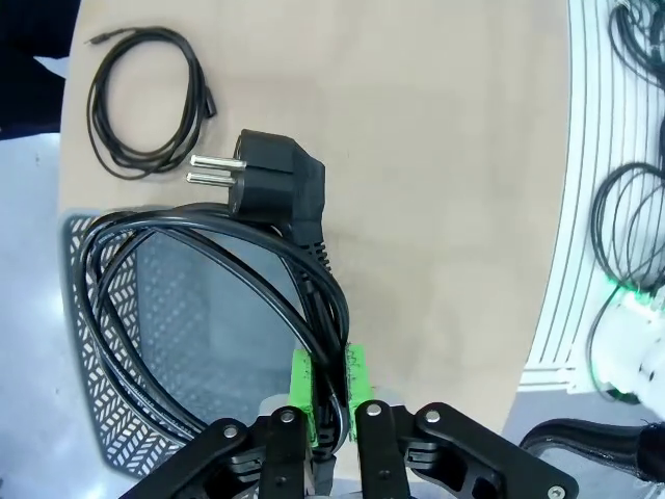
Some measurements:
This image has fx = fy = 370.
**Pick the nearer of the surface at x=249, y=104 and the surface at x=644, y=208.**
The surface at x=249, y=104.

**Pick the nearer of the surface at x=550, y=198 and the surface at x=500, y=376.**
The surface at x=550, y=198.

**Pick the nearer of the surface at x=137, y=190 and the surface at x=592, y=361.**
The surface at x=137, y=190.

**Let me know the depth of the surface at x=152, y=335. Use cm.**
41.2cm.

**In the actual world, the surface at x=500, y=376 is how far from the surface at x=644, y=208? Use cm.**
41.1cm.

